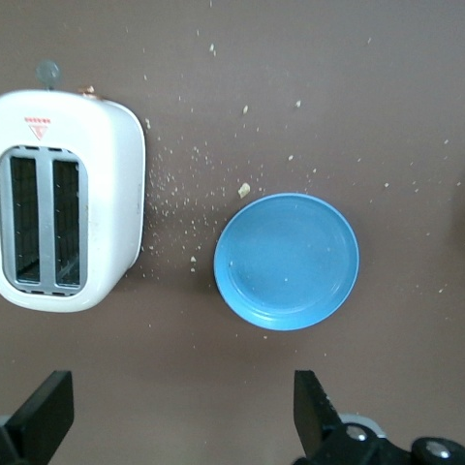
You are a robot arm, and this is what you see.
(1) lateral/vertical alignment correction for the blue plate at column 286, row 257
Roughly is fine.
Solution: Right 12 cm, up 0 cm
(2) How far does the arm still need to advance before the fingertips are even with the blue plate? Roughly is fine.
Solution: Around 37 cm
